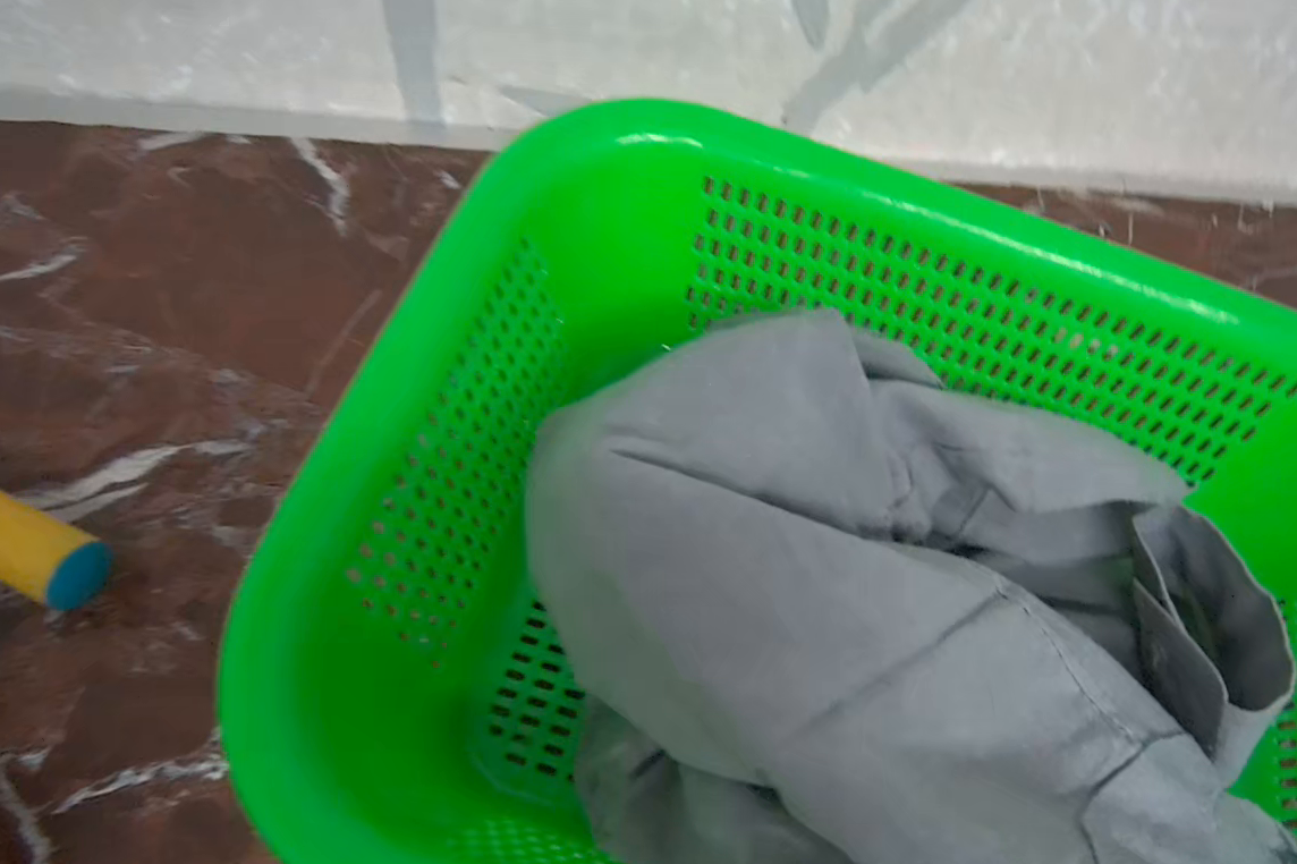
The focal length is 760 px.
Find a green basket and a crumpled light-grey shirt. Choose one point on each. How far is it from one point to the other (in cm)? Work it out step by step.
Green basket: pixel (650, 152), depth ≈ 28.3 cm
Crumpled light-grey shirt: pixel (825, 611), depth ≈ 18.7 cm
Gap across the image ≈ 15.8 cm
Depth gap = 28.3 − 18.7 = 9.6 cm
Total distance = √(gap across the image² + depth gap²) = √(15.8² + 9.6²) = 18.5 cm
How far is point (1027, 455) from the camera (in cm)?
26.2
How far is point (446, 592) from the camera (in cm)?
25.8
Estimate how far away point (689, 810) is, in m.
0.211
